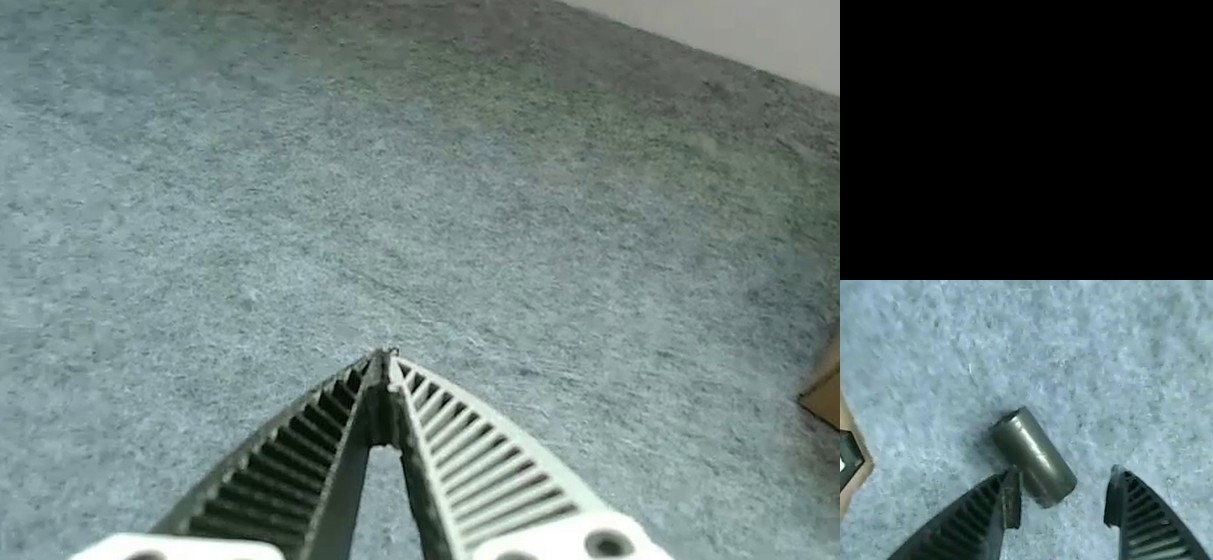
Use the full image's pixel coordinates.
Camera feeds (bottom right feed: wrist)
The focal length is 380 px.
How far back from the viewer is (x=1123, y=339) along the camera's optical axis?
140 millimetres

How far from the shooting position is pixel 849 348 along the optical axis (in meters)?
0.14

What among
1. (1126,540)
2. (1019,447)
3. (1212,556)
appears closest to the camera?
(1126,540)

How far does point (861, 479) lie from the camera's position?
0.16 metres

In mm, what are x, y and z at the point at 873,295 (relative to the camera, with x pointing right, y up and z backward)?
(-55, 45, -142)

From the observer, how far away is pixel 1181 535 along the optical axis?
92mm

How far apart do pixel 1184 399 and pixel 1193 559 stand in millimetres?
74

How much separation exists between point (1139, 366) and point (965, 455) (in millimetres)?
75

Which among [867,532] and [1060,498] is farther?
[867,532]

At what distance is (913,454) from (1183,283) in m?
0.12

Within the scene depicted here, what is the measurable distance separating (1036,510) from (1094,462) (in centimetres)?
3.0

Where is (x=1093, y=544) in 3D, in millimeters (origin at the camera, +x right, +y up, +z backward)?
(27, -50, -156)

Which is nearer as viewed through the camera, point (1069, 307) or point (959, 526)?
point (959, 526)

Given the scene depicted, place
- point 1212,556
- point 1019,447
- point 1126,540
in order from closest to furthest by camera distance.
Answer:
point 1126,540, point 1019,447, point 1212,556

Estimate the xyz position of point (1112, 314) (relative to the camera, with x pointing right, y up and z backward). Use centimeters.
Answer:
(3.2, 3.9, -13.8)

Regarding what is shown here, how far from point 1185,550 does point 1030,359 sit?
8.4cm

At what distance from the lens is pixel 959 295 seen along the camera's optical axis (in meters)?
0.14

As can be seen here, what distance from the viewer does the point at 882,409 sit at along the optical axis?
0.15 meters

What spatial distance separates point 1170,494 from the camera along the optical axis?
5.94 inches

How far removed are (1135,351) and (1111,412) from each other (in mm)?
25

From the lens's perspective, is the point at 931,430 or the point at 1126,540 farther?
the point at 931,430

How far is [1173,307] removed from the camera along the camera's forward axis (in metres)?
0.14

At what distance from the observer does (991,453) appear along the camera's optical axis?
15.1 cm
